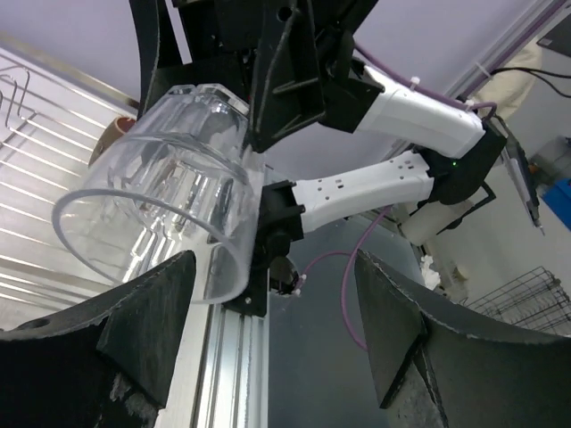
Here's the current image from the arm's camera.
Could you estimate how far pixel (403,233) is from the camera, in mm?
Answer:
~1027 mm
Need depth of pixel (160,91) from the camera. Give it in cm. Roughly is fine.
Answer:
~21 cm
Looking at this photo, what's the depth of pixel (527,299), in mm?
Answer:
~2165 mm
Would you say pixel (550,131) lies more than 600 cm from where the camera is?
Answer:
no
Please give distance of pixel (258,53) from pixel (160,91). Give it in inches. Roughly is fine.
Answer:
~3 in
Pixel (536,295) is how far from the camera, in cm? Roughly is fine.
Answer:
~213 cm
